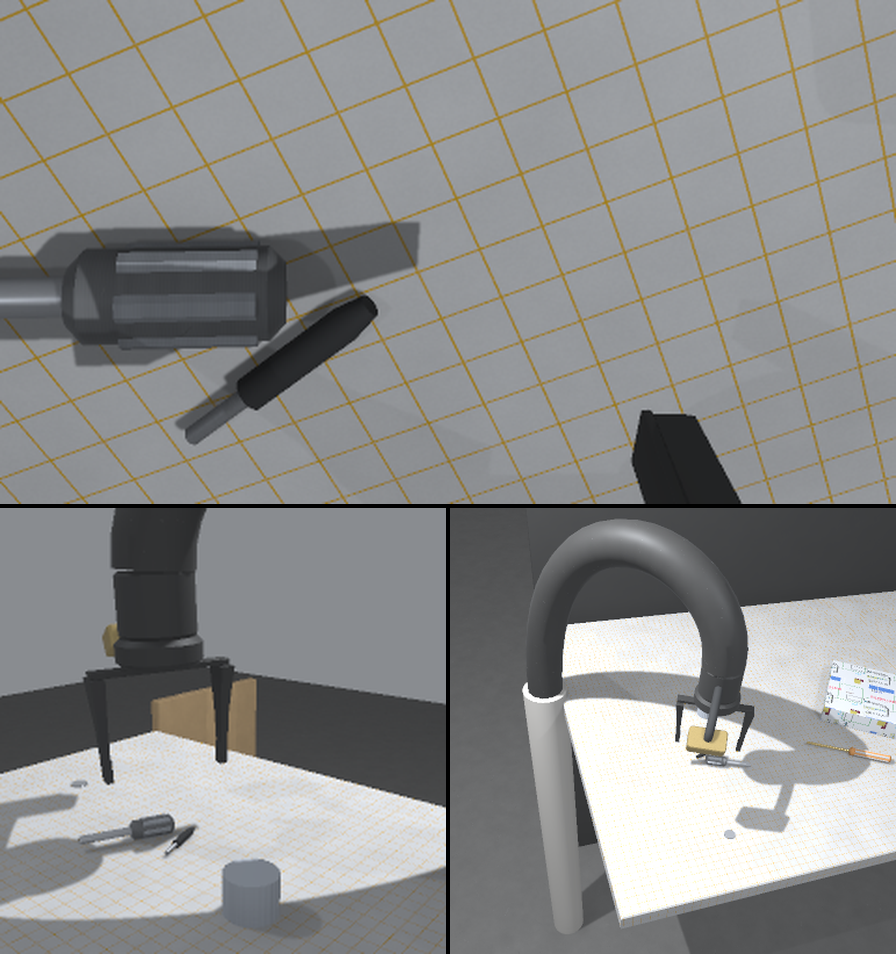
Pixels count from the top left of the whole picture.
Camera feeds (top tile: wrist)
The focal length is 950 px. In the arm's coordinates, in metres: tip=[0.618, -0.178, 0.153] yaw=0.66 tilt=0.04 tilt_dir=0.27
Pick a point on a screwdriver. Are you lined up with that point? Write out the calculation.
Screwdriver: at (99, 296)
Where the gripper would land: (286, 213)
Offset right in the picture ~ -0.033 m
Offset up in the picture ~ -0.006 m
Picture right, in the arm's axes = (cos(yaw), sin(yaw)) = (cos(0.66), sin(0.66)) = (0.790, 0.613)
Picture up, in the arm's axes = (-sin(yaw), cos(yaw)) = (-0.613, 0.790)
Move = offset right * picture right + offset up * picture up = -0.033 * (0.790, 0.613) + (-0.006) * (-0.613, 0.790) = (-0.022, -0.025) m
New position = tip + move = (0.618, -0.178) + (-0.022, -0.025) = (0.596, -0.203) m
Distance to move = sqrt((-0.022)**2 + (-0.025)**2) = 0.033 m
Lined up (within 0.02 m)? 0.033 >= 0.02, so no
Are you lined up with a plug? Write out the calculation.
Plug: at (289, 364)
Where the gripper would land: (286, 213)
Offset right in the picture ~ 0.000 m
Offset up in the picture ~ -0.031 m
Picture right, in the arm's axes = (cos(yaw), sin(yaw)) = (cos(0.66), sin(0.66)) = (0.790, 0.613)
Picture up, in the arm's axes = (-sin(yaw), cos(yaw)) = (-0.613, 0.790)
Move = offset right * picture right + offset up * picture up = 0.000 * (0.790, 0.613) + (-0.031) * (-0.613, 0.790) = (0.019, -0.024) m
New position = tip + move = (0.618, -0.178) + (0.019, -0.024) = (0.637, -0.202) m
Distance to move = sqrt(0.019**2 + (-0.024)**2) = 0.031 m
Lined up (within 0.02 m)? 0.031 >= 0.02, so no
